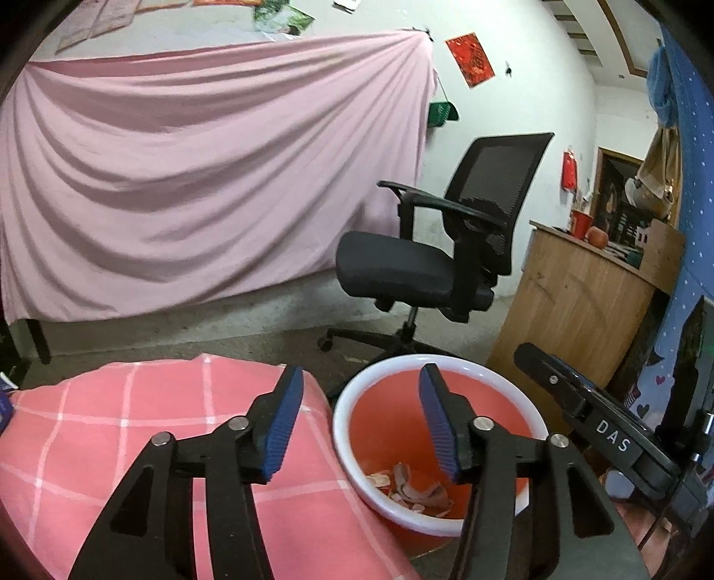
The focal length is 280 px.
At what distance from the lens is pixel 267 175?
0.839 meters

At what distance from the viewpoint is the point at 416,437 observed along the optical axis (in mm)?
431

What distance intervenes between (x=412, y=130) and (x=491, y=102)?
746mm

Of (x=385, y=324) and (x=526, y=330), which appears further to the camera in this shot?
(x=385, y=324)

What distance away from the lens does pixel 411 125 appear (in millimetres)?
973

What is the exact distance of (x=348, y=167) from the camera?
0.960 m

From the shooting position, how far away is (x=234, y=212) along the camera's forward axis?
0.842 m

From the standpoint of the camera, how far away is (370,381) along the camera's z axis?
0.355 m

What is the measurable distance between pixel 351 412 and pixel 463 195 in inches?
33.83

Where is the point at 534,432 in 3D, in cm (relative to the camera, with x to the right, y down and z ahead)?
(22.9, 17.1, 27.3)

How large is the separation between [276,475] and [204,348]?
1.017 m

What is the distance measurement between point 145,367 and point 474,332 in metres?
1.536

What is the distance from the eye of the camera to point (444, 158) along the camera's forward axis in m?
1.205

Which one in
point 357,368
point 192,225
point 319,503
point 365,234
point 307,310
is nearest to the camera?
point 319,503

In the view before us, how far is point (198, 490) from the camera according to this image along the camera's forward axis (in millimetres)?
153

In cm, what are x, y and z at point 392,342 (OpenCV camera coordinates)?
(11.8, 14.8, 97.0)

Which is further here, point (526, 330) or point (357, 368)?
point (357, 368)

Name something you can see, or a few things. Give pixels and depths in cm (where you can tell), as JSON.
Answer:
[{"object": "wooden counter", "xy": [575, 304], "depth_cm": 55.6}, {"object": "trash", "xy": [411, 483], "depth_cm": 43.5}, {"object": "pink sheet", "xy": [201, 178], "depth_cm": 71.7}, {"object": "black office chair", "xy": [428, 263], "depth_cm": 75.8}, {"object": "red basin", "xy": [343, 415], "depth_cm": 29.2}, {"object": "pink checked cloth", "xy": [111, 428]}]
